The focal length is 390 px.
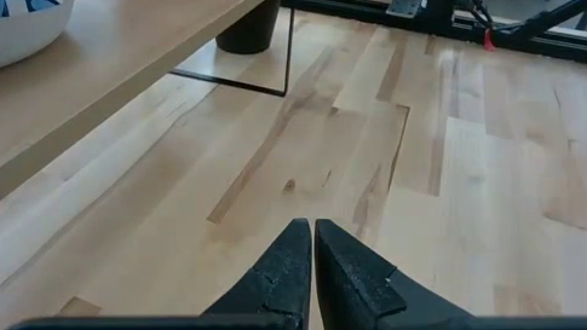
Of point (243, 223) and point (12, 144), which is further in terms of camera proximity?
point (243, 223)

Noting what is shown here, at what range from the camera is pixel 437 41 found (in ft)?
2.174

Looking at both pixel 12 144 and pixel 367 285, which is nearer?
pixel 367 285

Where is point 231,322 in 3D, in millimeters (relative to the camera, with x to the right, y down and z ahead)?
(-6, 14, 35)

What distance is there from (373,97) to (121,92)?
364 mm

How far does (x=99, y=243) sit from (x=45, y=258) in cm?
3.7

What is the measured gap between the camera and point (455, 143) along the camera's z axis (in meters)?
0.425

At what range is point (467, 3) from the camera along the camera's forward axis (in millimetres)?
698

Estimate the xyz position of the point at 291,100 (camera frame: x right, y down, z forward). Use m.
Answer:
(-0.003, -0.077, 0.469)

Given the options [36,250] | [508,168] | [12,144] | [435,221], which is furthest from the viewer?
[508,168]

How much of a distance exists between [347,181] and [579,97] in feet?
1.291

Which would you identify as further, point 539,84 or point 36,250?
point 539,84

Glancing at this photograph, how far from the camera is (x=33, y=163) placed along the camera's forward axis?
140 mm

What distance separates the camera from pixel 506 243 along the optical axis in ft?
1.041

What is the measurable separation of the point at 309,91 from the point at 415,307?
44.6 cm

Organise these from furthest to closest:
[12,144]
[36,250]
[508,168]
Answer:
1. [508,168]
2. [36,250]
3. [12,144]

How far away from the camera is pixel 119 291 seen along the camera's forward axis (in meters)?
0.254

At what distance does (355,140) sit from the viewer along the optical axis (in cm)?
41.4

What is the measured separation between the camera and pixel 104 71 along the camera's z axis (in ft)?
0.605

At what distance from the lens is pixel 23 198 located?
31.3 centimetres

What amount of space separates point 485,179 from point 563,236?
7.9cm

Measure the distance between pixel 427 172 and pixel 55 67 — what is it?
1.048ft

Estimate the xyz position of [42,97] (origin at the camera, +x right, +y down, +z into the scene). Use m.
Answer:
(-0.107, -0.029, 0.162)
